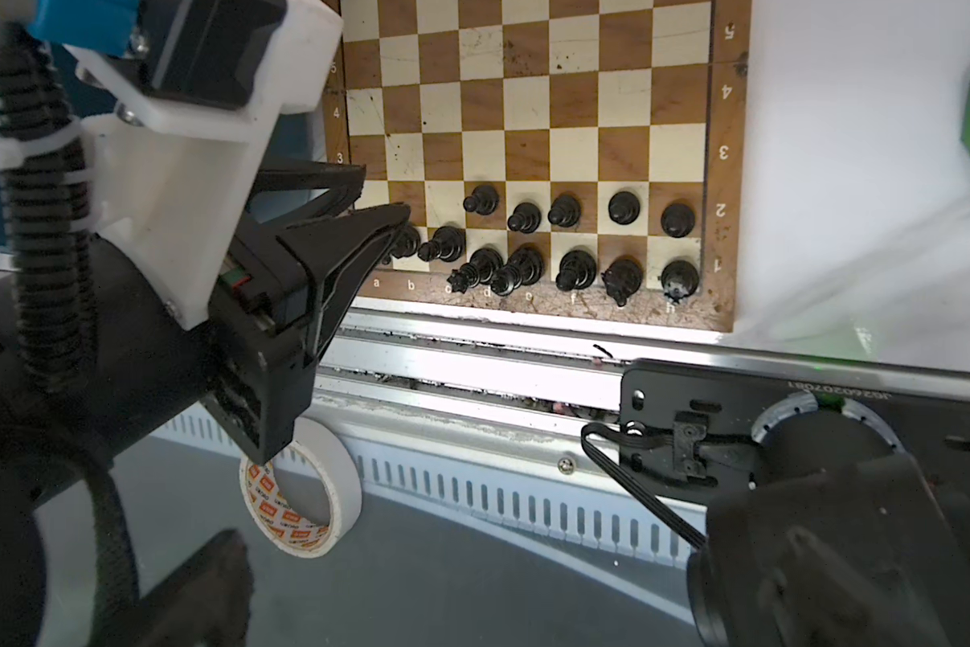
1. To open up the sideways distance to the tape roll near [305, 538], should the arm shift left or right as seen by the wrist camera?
right
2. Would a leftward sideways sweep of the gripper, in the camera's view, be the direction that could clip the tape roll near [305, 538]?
yes
